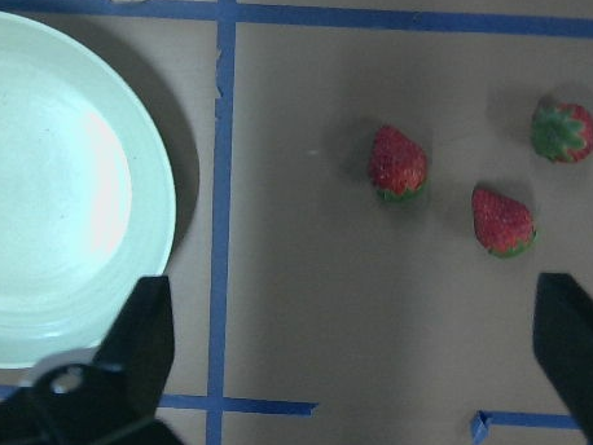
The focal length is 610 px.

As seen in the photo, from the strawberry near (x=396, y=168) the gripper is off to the left.
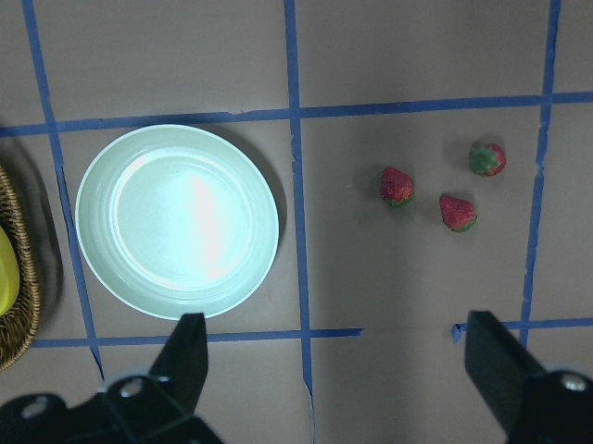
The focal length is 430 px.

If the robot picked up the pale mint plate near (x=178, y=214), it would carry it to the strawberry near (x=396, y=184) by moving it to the right in the frame.
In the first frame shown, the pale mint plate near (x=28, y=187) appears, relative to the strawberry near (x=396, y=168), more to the left.
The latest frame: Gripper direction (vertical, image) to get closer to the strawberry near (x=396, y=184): up.
